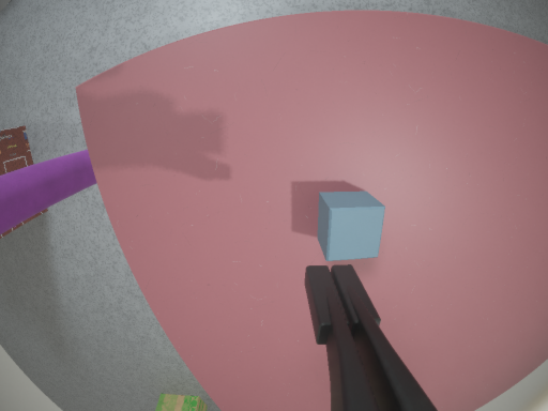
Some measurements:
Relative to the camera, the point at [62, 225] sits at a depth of one hundred eleven centimetres.
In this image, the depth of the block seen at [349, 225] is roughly sixteen centimetres.
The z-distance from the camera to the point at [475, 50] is fifteen centimetres.
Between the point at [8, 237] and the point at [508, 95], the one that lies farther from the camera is the point at [8, 237].
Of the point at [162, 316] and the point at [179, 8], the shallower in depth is the point at [162, 316].
